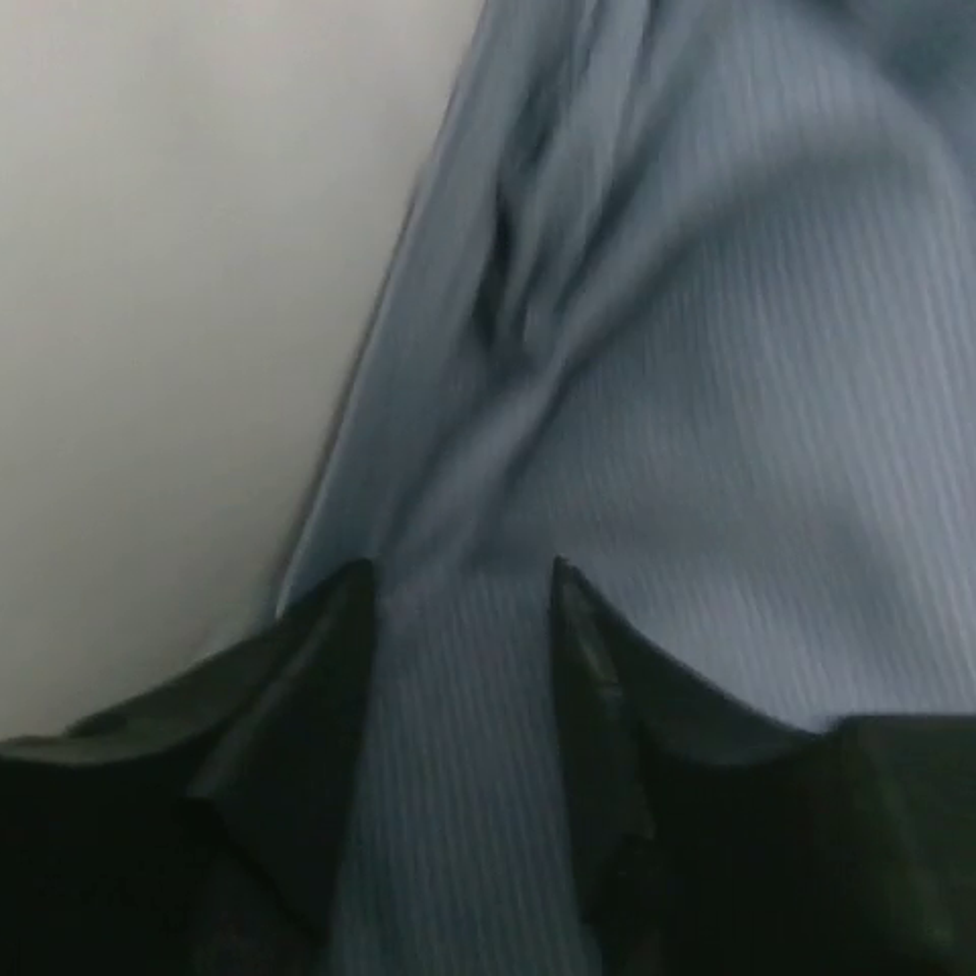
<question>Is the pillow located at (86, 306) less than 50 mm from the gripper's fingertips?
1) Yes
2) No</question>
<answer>2</answer>
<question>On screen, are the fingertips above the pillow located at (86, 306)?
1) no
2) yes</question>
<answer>1</answer>
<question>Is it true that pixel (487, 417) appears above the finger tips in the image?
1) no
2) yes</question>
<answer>2</answer>
